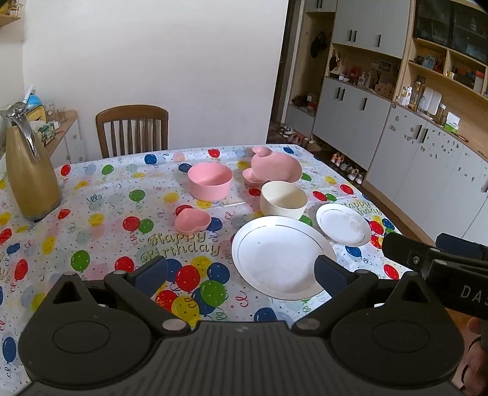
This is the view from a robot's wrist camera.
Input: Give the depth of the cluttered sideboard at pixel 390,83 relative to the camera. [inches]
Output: Around 70.5 in.
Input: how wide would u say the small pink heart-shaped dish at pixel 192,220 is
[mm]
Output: Around 71 mm.
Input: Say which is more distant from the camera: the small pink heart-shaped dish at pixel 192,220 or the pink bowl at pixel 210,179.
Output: The pink bowl.
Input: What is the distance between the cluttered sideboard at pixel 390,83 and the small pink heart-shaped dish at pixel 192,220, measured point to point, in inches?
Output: Around 98.8 in.
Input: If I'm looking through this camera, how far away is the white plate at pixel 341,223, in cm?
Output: Around 55.1 cm.
